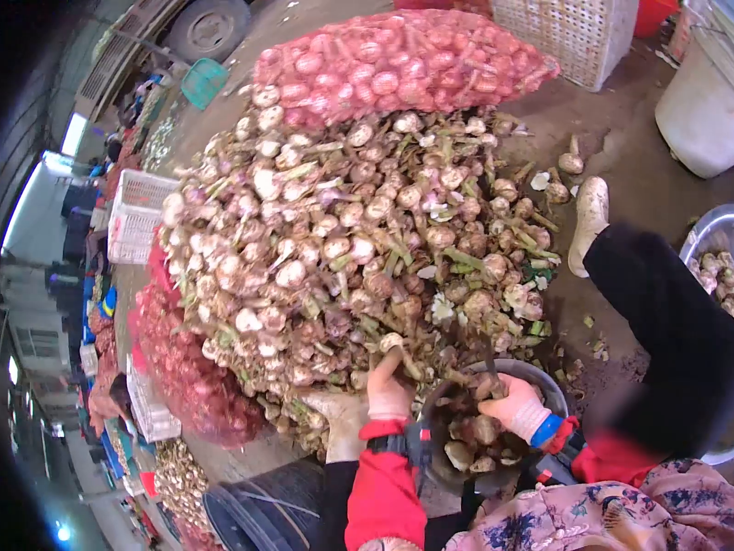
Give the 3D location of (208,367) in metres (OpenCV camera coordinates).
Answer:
(-0.497, 0.269, 0.741)

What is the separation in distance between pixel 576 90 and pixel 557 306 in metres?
0.67

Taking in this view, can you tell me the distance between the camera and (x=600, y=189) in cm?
44.8

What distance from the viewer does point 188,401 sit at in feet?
2.31

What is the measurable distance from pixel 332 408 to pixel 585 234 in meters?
0.69

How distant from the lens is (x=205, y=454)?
4.250 ft

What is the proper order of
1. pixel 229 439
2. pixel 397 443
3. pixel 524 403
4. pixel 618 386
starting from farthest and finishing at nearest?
1. pixel 229 439
2. pixel 618 386
3. pixel 397 443
4. pixel 524 403

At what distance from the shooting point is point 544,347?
1.763 ft

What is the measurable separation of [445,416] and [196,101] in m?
2.92

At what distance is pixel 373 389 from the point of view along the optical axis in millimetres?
432

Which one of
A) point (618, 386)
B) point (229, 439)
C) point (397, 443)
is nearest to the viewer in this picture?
point (397, 443)

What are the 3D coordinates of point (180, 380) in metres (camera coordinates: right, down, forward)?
(-0.593, 0.308, 0.700)

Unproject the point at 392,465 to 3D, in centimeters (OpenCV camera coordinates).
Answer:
(2.6, 27.3, 34.4)

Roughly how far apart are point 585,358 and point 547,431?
0.33 metres

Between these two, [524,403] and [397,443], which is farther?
[397,443]

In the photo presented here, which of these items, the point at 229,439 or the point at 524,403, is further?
the point at 229,439

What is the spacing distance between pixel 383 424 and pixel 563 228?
0.58 m

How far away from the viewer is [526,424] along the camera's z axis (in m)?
0.30

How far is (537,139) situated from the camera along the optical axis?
0.58 m

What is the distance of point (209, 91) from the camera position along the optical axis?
1.76m

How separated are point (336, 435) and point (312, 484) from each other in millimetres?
266

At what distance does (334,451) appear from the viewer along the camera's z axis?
54.5 centimetres
